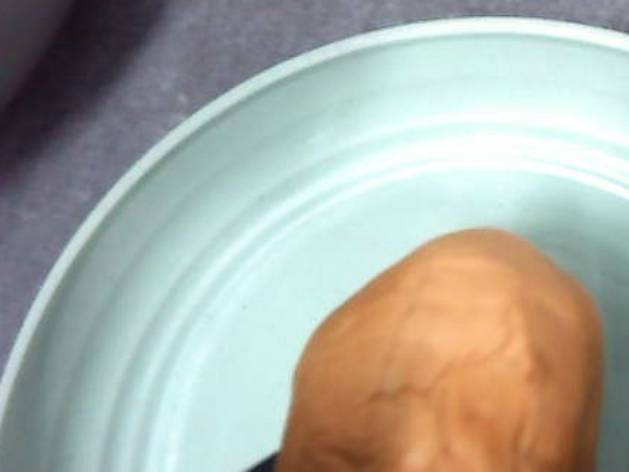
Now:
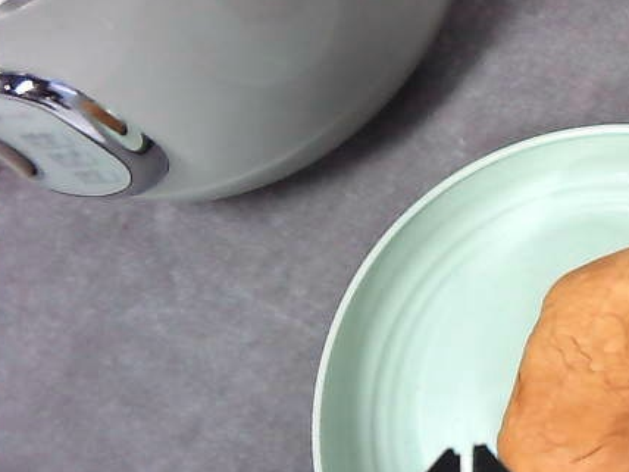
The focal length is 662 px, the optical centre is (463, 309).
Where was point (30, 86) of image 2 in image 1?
out of view
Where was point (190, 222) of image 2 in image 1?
out of view
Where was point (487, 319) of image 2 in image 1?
[261, 382]
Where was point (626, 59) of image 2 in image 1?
out of view
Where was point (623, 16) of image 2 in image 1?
out of view
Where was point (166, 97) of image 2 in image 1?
out of view
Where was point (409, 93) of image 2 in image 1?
[93, 37]
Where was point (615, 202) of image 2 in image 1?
[425, 158]
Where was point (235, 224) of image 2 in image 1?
out of view
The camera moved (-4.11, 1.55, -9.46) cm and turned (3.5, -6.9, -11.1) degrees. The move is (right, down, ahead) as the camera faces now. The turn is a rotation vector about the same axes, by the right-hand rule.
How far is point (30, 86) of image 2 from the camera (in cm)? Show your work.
Same point in image 1: out of view, so can't triangulate
Estimated depth ≈ 20.3 cm
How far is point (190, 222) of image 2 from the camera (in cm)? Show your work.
Same point in image 1: out of view, so can't triangulate
Estimated depth ≈ 31.4 cm
